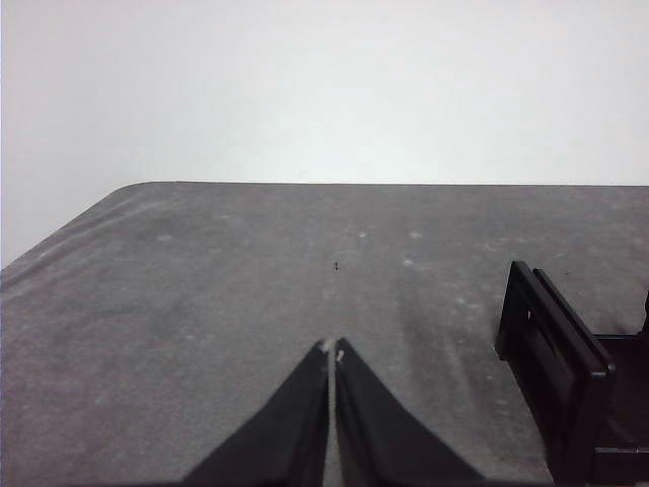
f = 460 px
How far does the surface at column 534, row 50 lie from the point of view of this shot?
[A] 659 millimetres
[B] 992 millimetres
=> [A]
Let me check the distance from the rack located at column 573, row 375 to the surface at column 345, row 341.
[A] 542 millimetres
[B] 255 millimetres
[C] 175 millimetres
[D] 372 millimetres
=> [C]
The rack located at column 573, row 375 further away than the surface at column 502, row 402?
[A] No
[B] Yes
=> [A]
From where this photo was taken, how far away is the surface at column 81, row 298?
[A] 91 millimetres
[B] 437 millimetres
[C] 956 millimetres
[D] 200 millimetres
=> [B]
